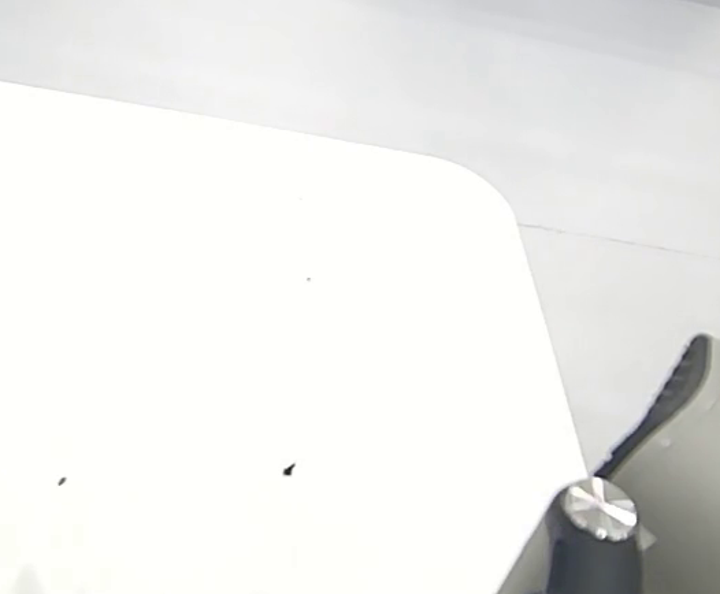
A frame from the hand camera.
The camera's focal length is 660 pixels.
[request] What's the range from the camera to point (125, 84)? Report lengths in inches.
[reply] 56.8in from the camera.
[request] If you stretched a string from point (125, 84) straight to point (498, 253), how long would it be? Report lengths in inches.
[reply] About 50.7in.
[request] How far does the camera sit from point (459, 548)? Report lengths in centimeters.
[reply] It's about 27.2cm away.
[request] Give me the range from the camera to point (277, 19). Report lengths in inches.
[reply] Somewhere near 69.6in.
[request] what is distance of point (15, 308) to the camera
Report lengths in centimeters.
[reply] Maybe 28.7cm.
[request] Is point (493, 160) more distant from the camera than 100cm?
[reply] Yes.
